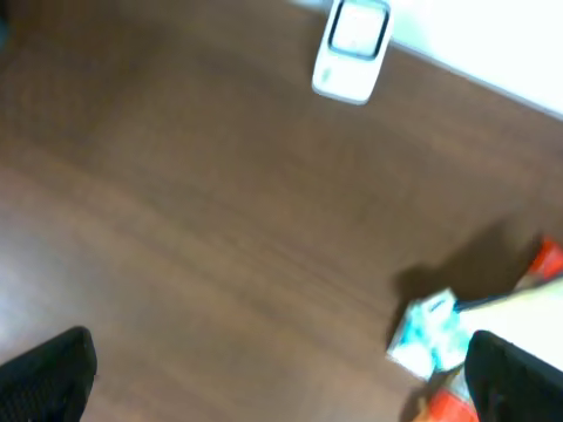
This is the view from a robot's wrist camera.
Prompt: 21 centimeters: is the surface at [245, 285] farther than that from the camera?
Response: yes

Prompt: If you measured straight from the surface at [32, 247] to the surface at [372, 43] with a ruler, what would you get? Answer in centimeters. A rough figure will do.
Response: They're about 55 centimeters apart.

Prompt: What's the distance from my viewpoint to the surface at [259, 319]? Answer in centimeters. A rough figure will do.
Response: Estimated at 49 centimeters.

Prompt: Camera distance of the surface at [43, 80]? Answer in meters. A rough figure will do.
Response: About 0.59 meters.

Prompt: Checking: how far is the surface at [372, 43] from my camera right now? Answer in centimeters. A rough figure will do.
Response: It's roughly 54 centimeters from the lens.

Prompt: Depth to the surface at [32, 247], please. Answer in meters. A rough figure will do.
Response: Roughly 0.51 meters.

